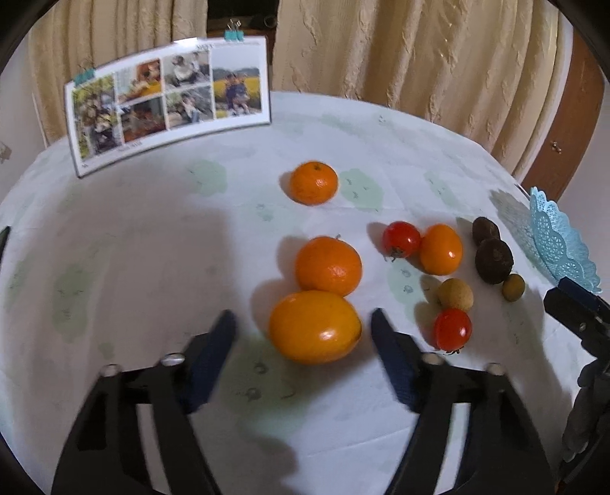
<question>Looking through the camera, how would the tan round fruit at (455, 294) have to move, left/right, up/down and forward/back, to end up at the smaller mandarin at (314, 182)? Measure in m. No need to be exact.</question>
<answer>0.09 m to the left; 0.08 m up; 0.05 m forward.</answer>
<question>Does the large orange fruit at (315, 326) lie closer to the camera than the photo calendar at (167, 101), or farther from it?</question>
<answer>Closer.</answer>
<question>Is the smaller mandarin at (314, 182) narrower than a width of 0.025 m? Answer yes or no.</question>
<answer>No.</answer>
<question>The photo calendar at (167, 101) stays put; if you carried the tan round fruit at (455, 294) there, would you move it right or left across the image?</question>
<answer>Left.</answer>
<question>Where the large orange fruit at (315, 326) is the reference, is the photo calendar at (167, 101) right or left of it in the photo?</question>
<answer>Left.</answer>
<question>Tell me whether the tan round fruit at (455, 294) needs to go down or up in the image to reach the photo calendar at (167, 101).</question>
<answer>Up.</answer>
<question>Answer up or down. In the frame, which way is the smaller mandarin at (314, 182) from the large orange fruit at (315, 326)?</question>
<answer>Up.</answer>
